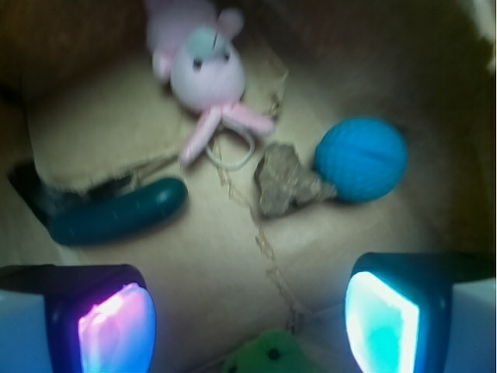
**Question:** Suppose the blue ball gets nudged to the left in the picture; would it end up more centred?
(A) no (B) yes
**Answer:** (B)

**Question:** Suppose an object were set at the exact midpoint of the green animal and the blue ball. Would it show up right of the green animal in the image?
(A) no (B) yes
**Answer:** (B)

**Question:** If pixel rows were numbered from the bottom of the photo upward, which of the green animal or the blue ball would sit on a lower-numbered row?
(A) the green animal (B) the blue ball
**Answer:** (A)

